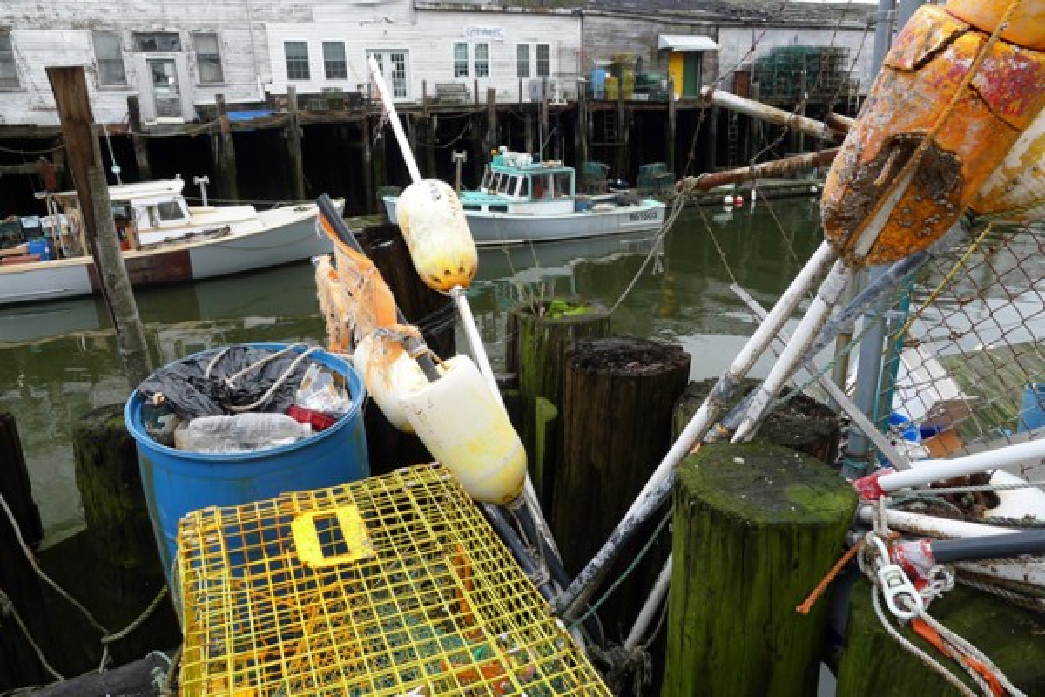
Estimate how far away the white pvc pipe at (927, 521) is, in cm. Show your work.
Edge pixels: (859, 506), (1012, 532)
Physical size ≈ 36.7 cm
Apparent size = √((1012 - 859)² + (532 - 506)²) = 155 px
Focal length ≈ 750 px
Distance = focal length · physical size / apparent size = 750 · 36.7 / 155 = 177.6 cm
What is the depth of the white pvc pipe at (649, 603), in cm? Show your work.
Edge pixels: (672, 558), (625, 650)
Physical size ≈ 36.2 cm
Apparent size = √((672 - 625)² + (650 - 558)²) = 103 px
Distance = focal length · physical size / apparent size = 750 · 36.2 / 103 = 263.6 cm
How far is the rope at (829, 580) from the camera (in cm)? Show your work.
Edge pixels: (864, 540), (798, 614)
Physical size ≈ 23.6 cm
Apparent size = √((864 - 798)² + (614 - 540)²) = 99 px
Distance = focal length · physical size / apparent size = 750 · 23.6 / 99 = 178.8 cm
